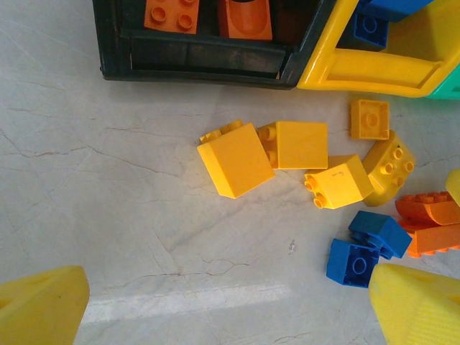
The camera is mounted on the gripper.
Which side edge of the image is the blue brick at pixel (352,261) close to, left or right? Right
Would nudging the yellow lego at pixel (232,154) rightward in the camera's view give it more room from the blue brick at pixel (352,261)? No
Sweeping upward from the bottom border of the picture, would the blue brick at pixel (352,261) be reached after the yellow lego at pixel (232,154)? No
